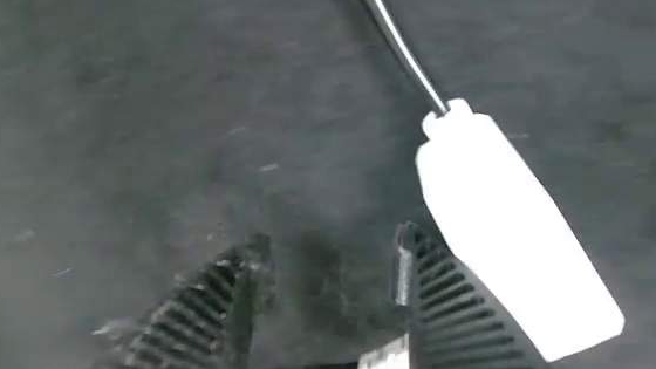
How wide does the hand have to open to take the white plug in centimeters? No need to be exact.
About 2 cm
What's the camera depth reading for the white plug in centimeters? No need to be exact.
About 11 cm
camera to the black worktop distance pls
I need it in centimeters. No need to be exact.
About 13 cm
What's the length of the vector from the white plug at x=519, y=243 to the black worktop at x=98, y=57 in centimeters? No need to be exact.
About 11 cm
